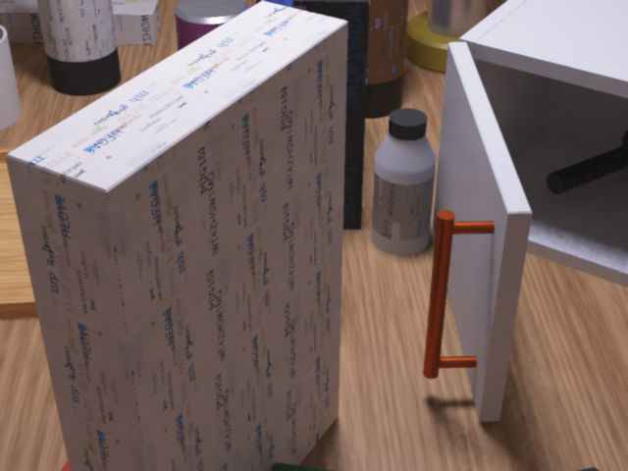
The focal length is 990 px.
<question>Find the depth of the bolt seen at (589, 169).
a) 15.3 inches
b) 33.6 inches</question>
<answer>b</answer>
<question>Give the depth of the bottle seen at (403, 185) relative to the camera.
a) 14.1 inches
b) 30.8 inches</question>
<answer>b</answer>
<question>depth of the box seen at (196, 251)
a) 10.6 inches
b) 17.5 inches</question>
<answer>b</answer>
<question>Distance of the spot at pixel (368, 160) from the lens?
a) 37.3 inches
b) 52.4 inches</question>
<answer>a</answer>
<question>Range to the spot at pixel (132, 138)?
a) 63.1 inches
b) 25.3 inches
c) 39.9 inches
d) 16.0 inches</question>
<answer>d</answer>
